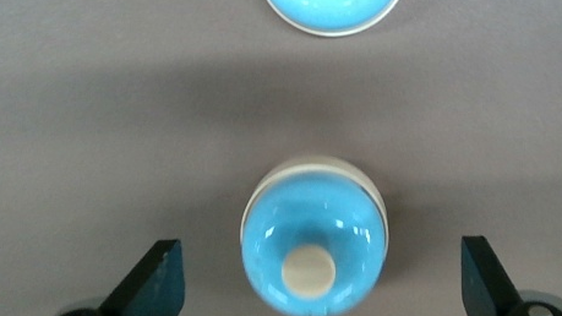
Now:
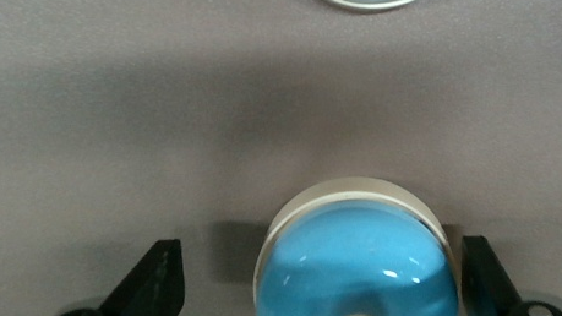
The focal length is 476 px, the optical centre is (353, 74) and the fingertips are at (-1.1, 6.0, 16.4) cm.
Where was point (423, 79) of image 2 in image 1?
[368, 85]
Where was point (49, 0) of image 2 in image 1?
[98, 21]
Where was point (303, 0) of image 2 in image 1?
[283, 26]
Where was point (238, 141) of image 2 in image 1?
[232, 128]
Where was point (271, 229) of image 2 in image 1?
[254, 191]
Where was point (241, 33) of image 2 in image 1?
[237, 49]
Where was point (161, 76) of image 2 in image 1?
[177, 78]
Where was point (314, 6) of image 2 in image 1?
[291, 31]
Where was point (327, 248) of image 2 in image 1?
[292, 202]
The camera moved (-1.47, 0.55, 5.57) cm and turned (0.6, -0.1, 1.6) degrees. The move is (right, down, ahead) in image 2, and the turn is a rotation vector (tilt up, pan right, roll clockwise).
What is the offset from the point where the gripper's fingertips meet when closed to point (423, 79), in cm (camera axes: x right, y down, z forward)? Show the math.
In image 1: (368, 85)
Lens distortion: small
Without the rotation = (368, 85) rotated by (-0.6, 0.1, -1.6) degrees = (369, 90)
Shift in x = 369 - 423 = -54 px
Pixels from centre = 369 - 353 = 16 px
Depth = (focal length · move right - pixels from centre · move ahead) / shift = (476 · (-1.47) - 16 · 5.57) / (-54) = (-699.72 - 89.12) / (-54) = -788.84 / (-54) = 14.6 cm
Right of the camera = (x - centre x) · depth / focal length = (423 - 353) · 14.6 / 476 = 2.1 cm
Down from the camera = (y - centre y) · depth / focal length = (79 - 74) · 14.6 / 476 = 0.2 cm
Offset = (right, down, depth) - fingertips = (2.1, 0.2, 14.6) - (-1.1, 6.0, 16.4) = (3.2, -5.8, -1.8) cm
Is that point where the fingertips would close? no
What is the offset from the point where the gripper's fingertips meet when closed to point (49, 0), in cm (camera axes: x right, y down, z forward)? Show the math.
In image 1: (98, 21)
Lens distortion: small
Without the rotation = (98, 21) rotated by (-0.6, 0.1, -1.6) degrees = (98, 33)
Shift in x = 98 - 49 = 49 px
Pixels from centre = 98 - 353 = -255 px
Depth = (focal length · move right - pixels from centre · move ahead) / shift = (476 · (-1.47) - (-255) · 5.57) / 49 = (-699.72 - (-1420.35)) / 49 = 720.63 / 49 = 14.7 cm
Right of the camera = (x - centre x) · depth / focal length = (49 - 353) · 14.7 / 476 = -9.4 cm
Down from the camera = (y - centre y) · depth / focal length = (0 - 74) · 14.7 / 476 = -2.3 cm
Offset = (right, down, depth) - fingertips = (-9.4, -2.3, 14.7) - (-1.1, 6.0, 16.4) = (-8.3, -8.3, -1.7) cm
Is that point where the fingertips would close? no
